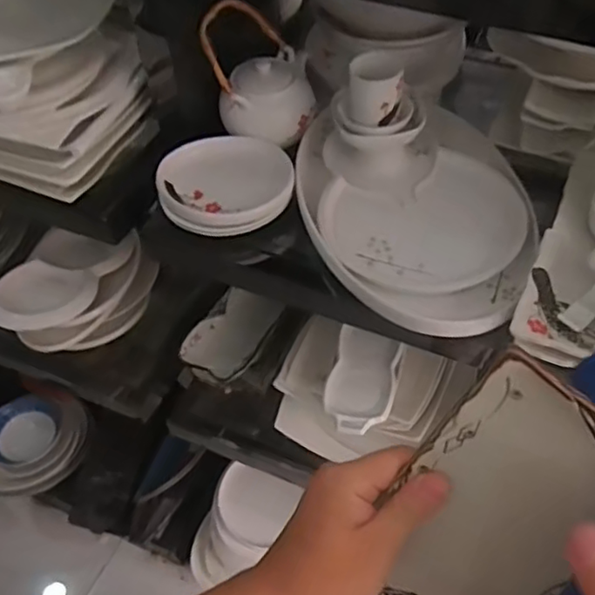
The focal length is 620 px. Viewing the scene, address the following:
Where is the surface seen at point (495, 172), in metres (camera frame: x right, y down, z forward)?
(0.267, -0.164, 0.843)

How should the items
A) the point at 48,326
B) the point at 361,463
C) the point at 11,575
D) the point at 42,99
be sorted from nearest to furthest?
the point at 361,463
the point at 42,99
the point at 48,326
the point at 11,575

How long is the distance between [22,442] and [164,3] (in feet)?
3.801

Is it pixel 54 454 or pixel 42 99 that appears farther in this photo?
pixel 54 454

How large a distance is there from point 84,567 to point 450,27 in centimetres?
146.6

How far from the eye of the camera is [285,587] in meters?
0.330

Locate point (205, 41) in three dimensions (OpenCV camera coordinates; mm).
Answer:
(-115, -324, 862)

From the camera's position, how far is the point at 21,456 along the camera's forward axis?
150.5cm

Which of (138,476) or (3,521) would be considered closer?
(138,476)

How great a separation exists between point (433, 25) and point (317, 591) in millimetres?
930

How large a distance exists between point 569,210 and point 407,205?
202mm

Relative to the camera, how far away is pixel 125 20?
3.094 feet

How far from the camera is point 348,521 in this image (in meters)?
0.333

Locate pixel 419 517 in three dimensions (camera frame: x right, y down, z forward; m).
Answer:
(0.069, 0.125, 0.338)

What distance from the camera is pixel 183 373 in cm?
125.9

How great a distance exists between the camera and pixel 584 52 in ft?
2.862

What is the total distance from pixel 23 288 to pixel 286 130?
543mm

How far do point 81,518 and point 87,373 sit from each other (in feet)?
1.202

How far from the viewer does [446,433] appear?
12.62 inches

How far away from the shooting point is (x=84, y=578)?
5.178 ft

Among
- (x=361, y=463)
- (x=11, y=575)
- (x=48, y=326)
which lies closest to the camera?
(x=361, y=463)

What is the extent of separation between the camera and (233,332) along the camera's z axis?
3.568 ft

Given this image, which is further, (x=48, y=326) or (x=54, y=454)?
(x=54, y=454)
